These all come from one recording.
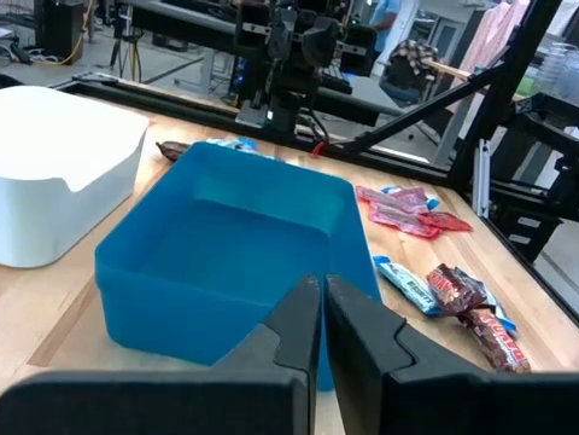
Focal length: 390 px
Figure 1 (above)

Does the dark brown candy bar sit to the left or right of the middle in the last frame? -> right
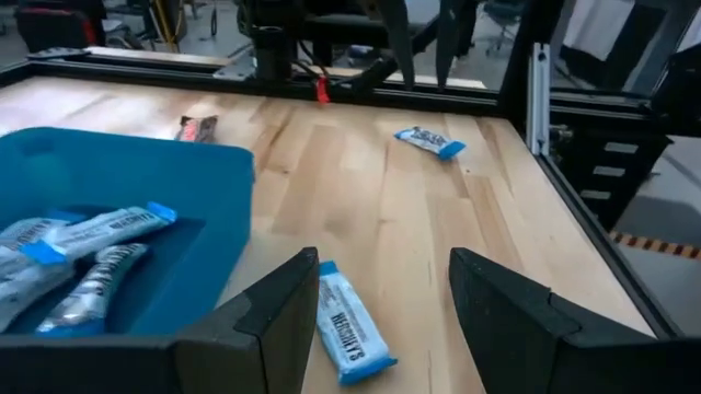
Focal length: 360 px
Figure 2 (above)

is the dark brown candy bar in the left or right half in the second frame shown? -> left
